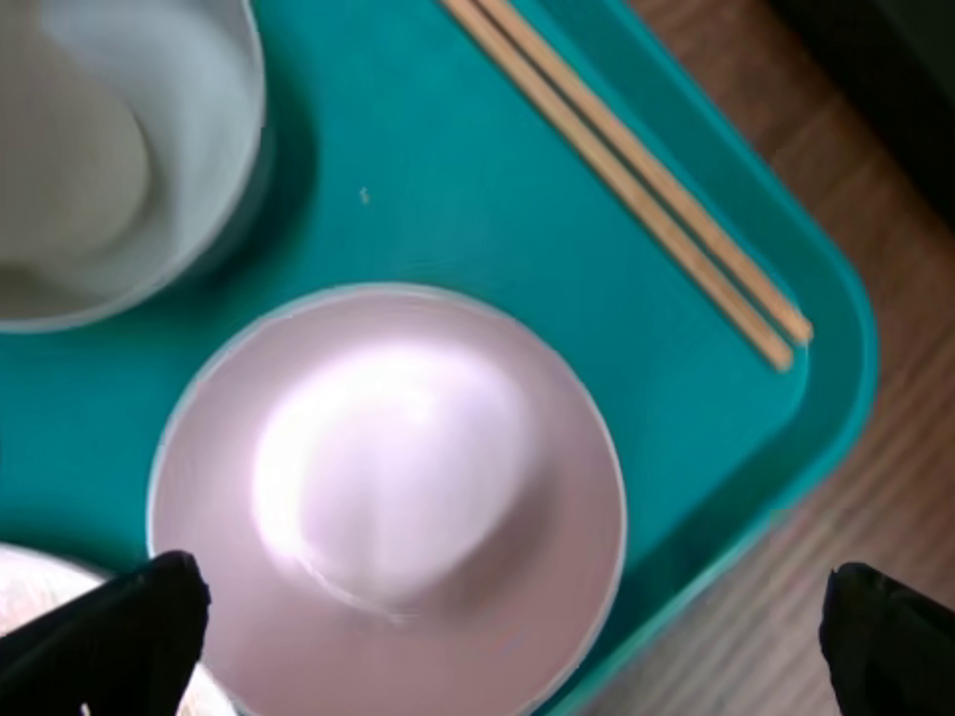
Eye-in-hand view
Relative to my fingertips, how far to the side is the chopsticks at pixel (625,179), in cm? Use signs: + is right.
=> 3.6
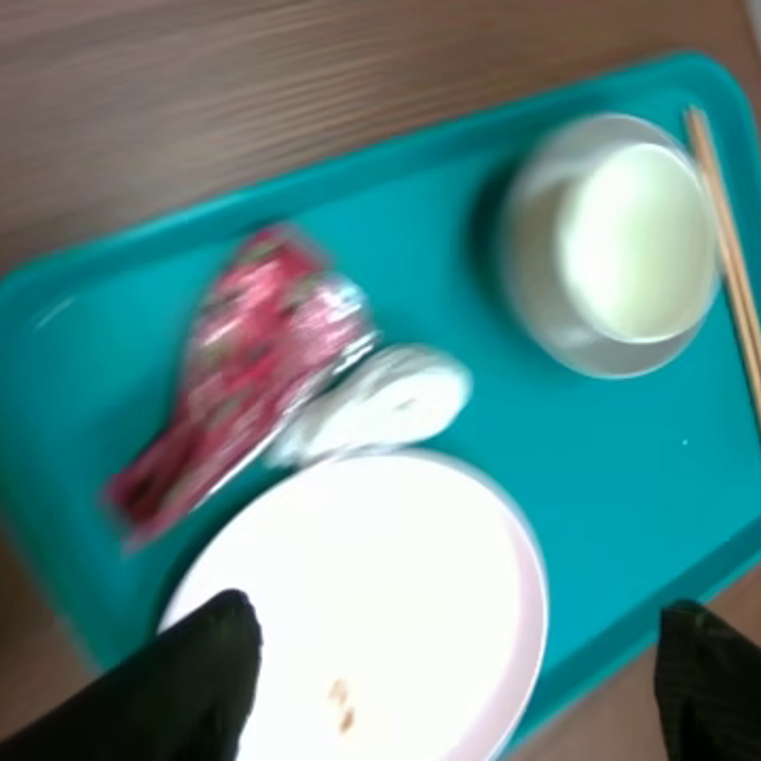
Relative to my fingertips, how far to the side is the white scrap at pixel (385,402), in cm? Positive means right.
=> -3.0
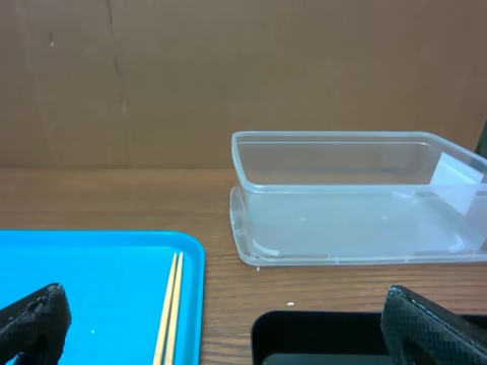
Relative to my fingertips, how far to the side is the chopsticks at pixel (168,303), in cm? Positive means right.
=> -5.6
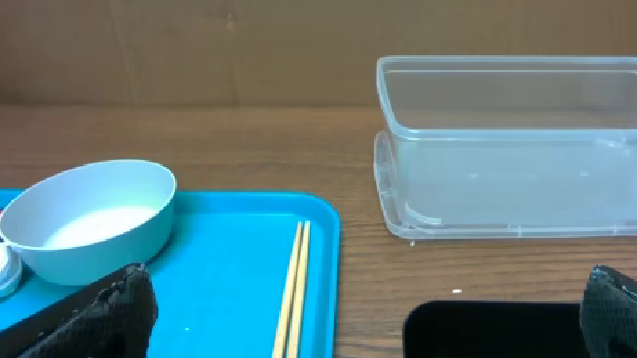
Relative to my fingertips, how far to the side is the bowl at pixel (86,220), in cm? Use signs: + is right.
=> -24.6
